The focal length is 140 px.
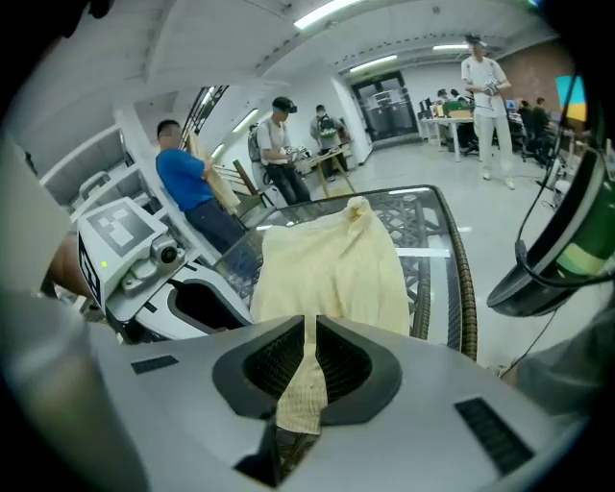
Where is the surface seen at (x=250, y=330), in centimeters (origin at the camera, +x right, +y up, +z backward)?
(-3.6, -5.1, -7.8)

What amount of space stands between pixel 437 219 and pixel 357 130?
14.416ft

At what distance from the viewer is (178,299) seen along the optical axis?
111 millimetres

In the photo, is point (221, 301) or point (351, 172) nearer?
point (221, 301)

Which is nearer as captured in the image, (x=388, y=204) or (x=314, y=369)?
(x=314, y=369)

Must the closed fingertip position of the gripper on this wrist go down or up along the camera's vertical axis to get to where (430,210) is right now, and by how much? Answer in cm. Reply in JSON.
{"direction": "up", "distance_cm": 12.5}

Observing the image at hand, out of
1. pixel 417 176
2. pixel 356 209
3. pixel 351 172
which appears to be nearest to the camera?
pixel 356 209

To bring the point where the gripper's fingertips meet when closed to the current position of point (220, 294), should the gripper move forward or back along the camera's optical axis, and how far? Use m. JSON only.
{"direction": "forward", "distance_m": 0.033}

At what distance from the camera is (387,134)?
3.605 m

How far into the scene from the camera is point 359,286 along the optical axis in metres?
0.167

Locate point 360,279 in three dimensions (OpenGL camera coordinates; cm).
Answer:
(6.5, -4.2, -17.3)

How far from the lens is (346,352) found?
0.223 feet

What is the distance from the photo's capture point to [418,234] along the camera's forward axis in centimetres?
22.1

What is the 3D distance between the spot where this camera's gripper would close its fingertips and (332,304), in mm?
74

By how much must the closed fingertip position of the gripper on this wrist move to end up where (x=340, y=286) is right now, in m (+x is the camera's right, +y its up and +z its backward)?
(0.047, 0.002, -0.069)

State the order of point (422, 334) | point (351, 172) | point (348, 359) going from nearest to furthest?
point (348, 359) < point (422, 334) < point (351, 172)

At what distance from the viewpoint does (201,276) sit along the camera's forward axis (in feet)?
0.466

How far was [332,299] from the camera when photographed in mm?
173

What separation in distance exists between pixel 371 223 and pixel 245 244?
436mm

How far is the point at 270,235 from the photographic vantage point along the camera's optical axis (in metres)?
0.374

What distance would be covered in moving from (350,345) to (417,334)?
0.116 m

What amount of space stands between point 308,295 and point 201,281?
13.6cm

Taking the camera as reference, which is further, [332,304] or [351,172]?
[351,172]

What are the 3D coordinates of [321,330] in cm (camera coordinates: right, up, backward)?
(0.9, -6.0, -9.5)

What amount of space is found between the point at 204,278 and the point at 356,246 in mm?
217

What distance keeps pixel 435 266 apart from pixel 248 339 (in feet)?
0.755

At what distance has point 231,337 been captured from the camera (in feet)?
0.210
